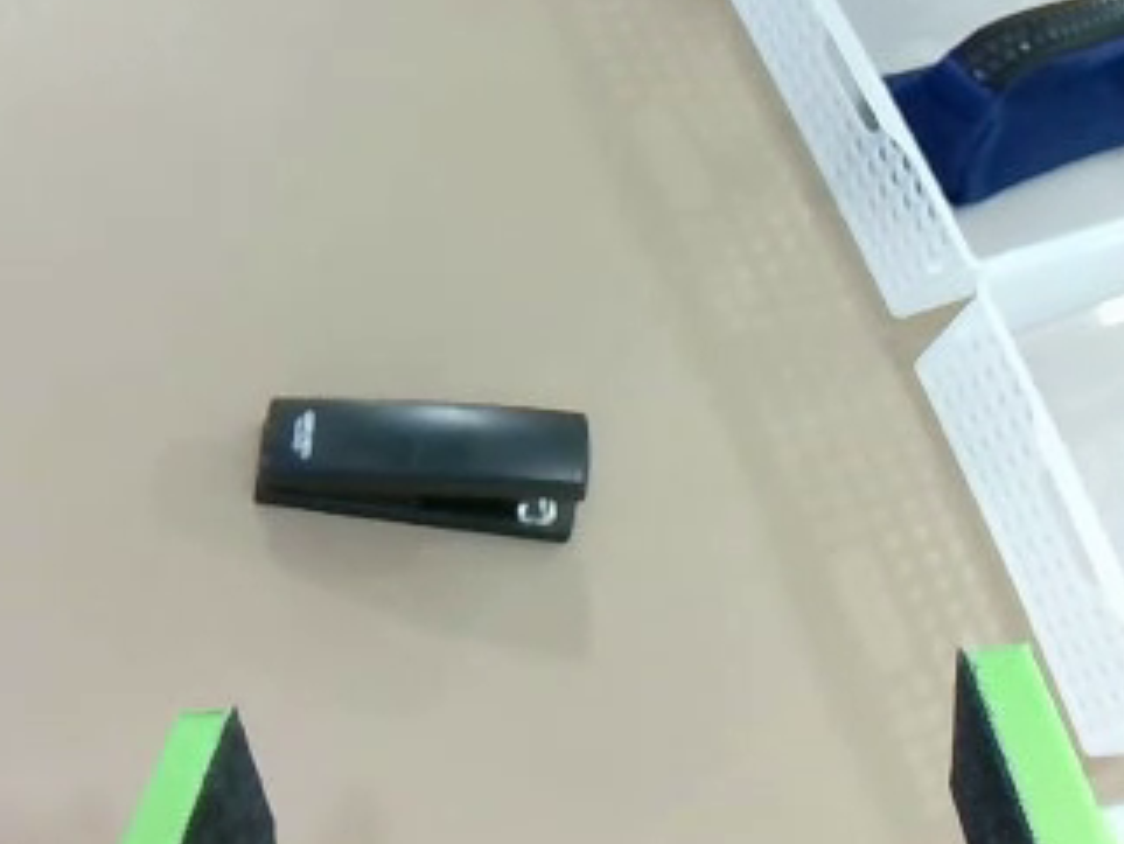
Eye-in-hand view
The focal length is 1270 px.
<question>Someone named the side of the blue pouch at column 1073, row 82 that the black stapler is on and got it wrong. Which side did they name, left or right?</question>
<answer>right</answer>
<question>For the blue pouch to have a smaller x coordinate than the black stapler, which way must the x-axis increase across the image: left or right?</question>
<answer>left</answer>
